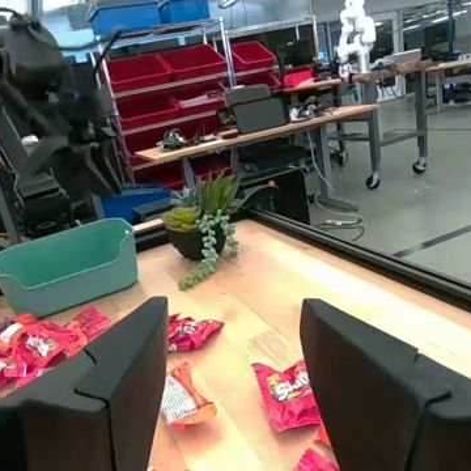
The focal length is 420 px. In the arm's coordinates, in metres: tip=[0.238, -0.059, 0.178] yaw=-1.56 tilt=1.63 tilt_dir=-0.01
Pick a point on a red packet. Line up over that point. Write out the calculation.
Red packet: pixel (292, 410)
Going straight down, the gripper lands: below the picture
Gap right in the picture ~ 0.022 m
Gap up in the picture ~ 0.165 m
Picture right, in the arm's axes = (cos(yaw), sin(yaw)) = (cos(-1.56), sin(-1.56)) = (0.011, -1.000)
Picture up, in the arm's axes = (-sin(yaw), cos(yaw)) = (1.000, 0.011)
Move = gap right * picture right + gap up * picture up = 0.022 * (0.011, -1.000) + 0.165 * (1.000, 0.011) = (0.165, -0.020) m
Target = tip + move = (0.238, -0.059) + (0.165, -0.020) = (0.403, -0.079) m
Length of the move = sqrt(0.165**2 + (-0.020)**2) = 0.166 m
Lined up before the move (within 0.02 m)? 0.166 >= 0.02, so no
